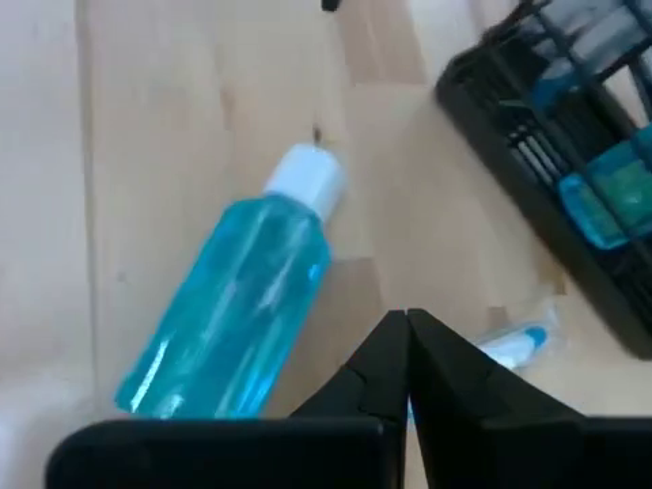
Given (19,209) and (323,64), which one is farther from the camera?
(323,64)

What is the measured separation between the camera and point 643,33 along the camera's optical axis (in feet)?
0.41

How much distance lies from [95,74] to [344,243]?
99mm

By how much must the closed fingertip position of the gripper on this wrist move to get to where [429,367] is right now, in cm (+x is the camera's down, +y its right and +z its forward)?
(0.2, -0.2, -3.0)

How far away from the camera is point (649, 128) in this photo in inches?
5.74

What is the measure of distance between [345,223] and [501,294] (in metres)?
0.07

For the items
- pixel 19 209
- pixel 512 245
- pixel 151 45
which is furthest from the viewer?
pixel 512 245

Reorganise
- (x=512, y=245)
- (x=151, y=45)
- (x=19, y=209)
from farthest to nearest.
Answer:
(x=512, y=245), (x=151, y=45), (x=19, y=209)

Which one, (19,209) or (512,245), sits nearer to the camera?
(19,209)

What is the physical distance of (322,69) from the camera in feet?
0.58

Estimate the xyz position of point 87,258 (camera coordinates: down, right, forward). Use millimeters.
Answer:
(4, -69, 134)

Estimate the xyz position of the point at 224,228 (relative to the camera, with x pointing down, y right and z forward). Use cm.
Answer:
(-0.4, -2.9, 13.1)

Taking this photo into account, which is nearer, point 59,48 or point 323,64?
point 59,48

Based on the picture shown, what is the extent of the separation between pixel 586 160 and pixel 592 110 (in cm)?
2.1

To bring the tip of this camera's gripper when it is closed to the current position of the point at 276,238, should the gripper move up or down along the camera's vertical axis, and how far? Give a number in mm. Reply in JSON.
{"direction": "up", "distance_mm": 22}

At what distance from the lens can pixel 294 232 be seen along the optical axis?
0.428 feet

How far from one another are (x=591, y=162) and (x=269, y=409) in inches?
5.98

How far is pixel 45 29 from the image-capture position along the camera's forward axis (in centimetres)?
15.1

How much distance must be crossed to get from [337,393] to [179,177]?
0.11 metres

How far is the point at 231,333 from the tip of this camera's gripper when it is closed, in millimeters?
48

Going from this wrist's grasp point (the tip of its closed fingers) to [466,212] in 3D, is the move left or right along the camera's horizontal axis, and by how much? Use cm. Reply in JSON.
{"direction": "right", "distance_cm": 3.7}

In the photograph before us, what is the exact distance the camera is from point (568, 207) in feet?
0.56

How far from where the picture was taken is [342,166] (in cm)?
16.8

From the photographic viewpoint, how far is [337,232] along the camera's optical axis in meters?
0.16

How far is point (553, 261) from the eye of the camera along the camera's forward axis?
0.603 ft

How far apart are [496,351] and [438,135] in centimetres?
9.2

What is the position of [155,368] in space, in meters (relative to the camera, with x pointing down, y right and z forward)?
(0.032, -0.043, 0.116)
